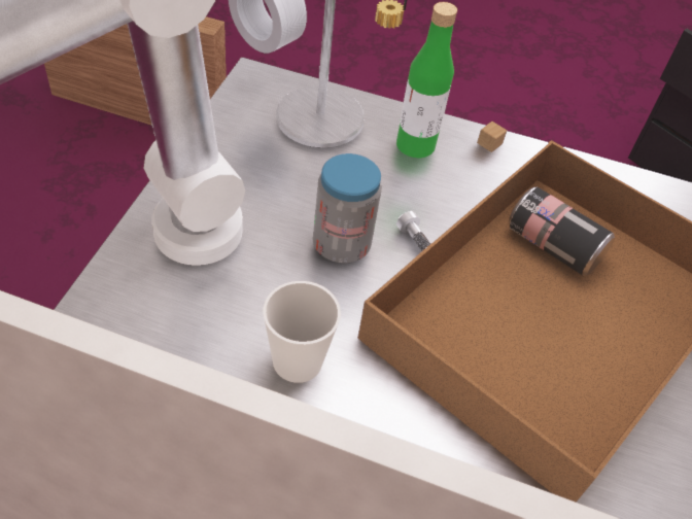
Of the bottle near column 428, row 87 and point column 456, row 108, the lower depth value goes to the bottle near column 428, row 87.
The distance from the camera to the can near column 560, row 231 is 1004 millimeters.
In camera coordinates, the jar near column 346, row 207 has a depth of 926 millimeters.
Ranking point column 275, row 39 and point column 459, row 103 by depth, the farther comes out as point column 459, row 103.
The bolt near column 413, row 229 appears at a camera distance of 1033 millimeters.
